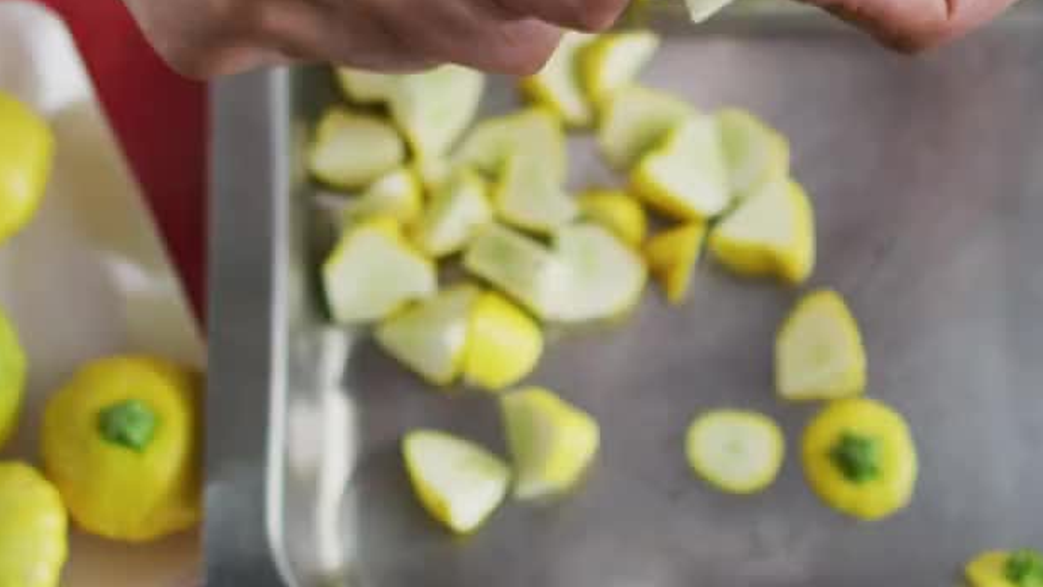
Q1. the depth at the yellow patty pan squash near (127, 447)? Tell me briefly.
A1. That's 78.6 centimetres.

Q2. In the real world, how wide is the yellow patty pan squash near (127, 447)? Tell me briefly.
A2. Best guess: 5.1 centimetres.

